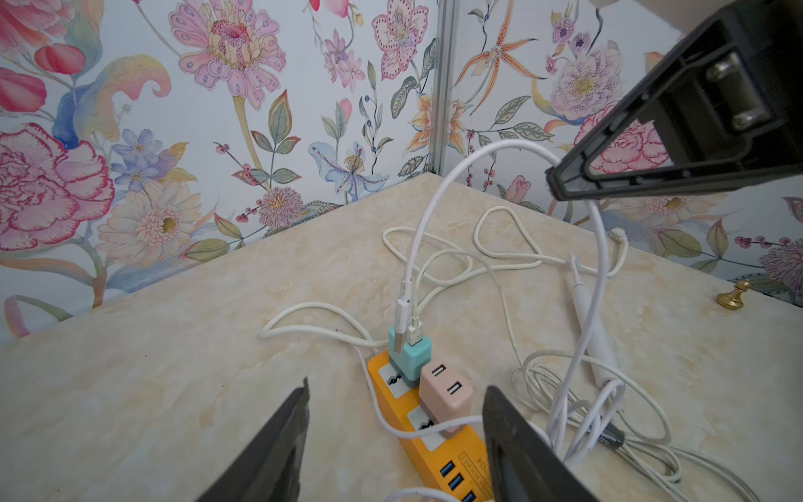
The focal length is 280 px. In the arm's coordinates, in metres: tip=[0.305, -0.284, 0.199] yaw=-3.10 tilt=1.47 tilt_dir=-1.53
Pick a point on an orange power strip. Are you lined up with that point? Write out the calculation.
Orange power strip: pixel (450, 462)
Going straight down, the gripper lands: below the picture
Error right in the picture ≈ 0.040 m
Error up in the picture ≈ 0.042 m
Picture right, in the arm's axes = (cos(yaw), sin(yaw)) = (cos(-3.10), sin(-3.10)) = (-0.999, -0.042)
Picture up, in the arm's axes = (-sin(yaw), cos(yaw)) = (0.042, -0.999)
Move = error right × picture right + error up × picture up = 0.040 × (-0.999, -0.042) + 0.042 × (0.042, -0.999) = (-0.038, -0.044) m
Goal = tip + move = (0.305, -0.284) + (-0.038, -0.044) = (0.267, -0.328) m
Distance to move = √((-0.038)² + (-0.044)²) = 0.058 m
Lined up (within 0.02 m)? 0.058 ≥ 0.02, so no
